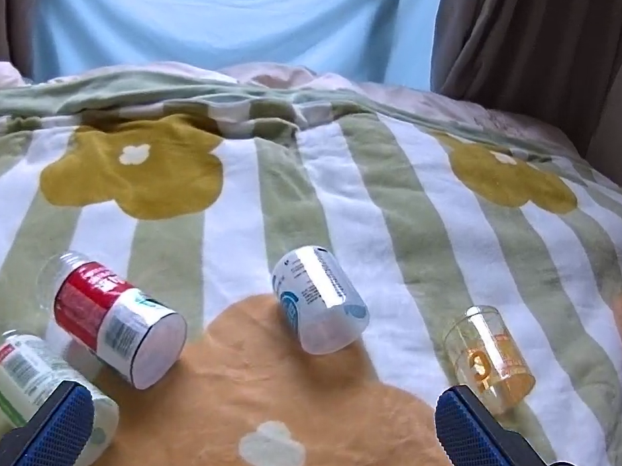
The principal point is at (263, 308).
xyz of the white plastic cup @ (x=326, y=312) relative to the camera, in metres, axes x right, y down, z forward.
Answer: (0.045, 0.029, 0.300)
